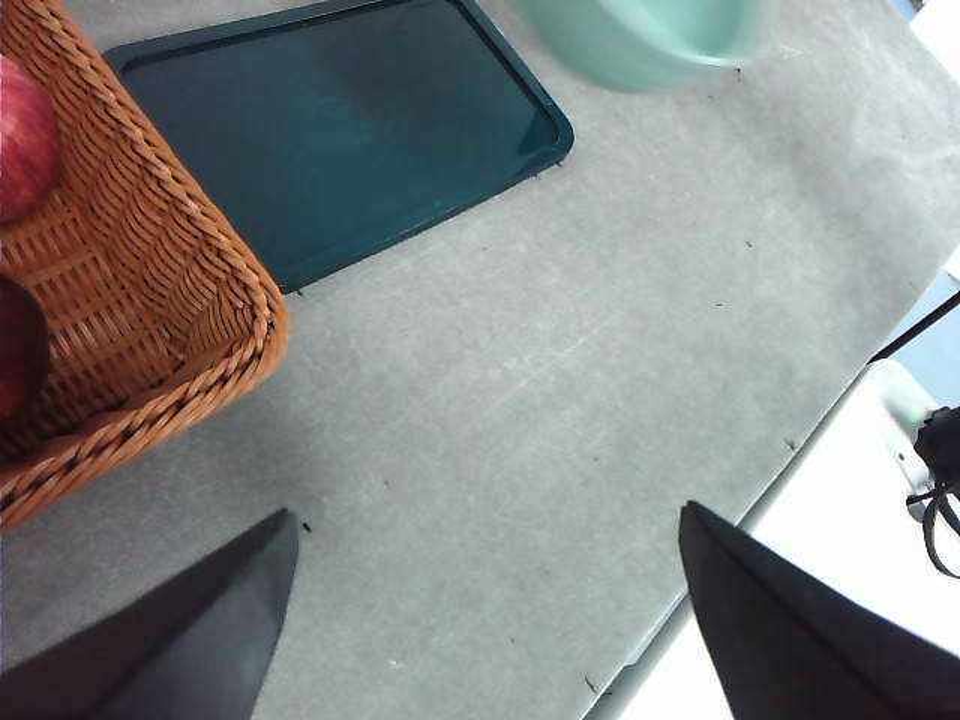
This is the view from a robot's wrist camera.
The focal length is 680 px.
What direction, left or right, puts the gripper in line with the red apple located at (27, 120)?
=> Left
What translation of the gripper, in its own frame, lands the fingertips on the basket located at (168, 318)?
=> Left 14.8 cm, down 2.0 cm and forward 19.3 cm
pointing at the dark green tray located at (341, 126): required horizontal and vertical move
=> Left 9.1 cm and up 5.9 cm
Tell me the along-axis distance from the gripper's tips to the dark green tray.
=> 32.7 cm
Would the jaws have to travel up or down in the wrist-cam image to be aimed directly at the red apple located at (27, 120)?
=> Up
